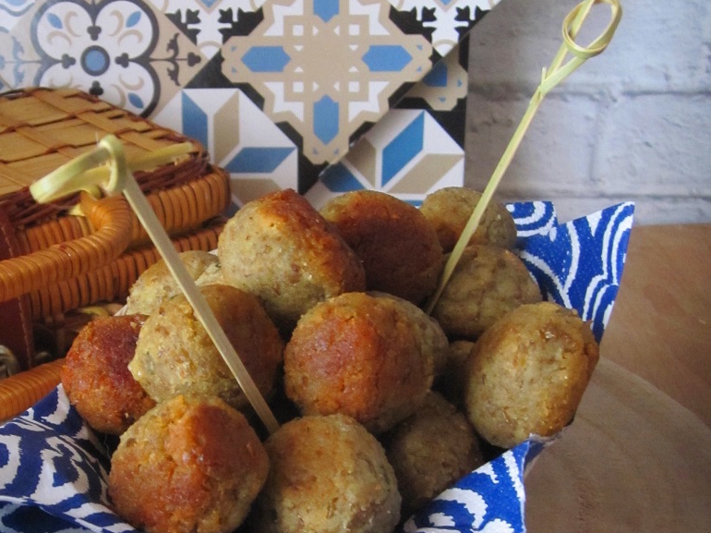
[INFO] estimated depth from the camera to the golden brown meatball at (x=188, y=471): 34.6 cm.
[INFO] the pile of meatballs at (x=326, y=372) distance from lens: 36.6 cm.
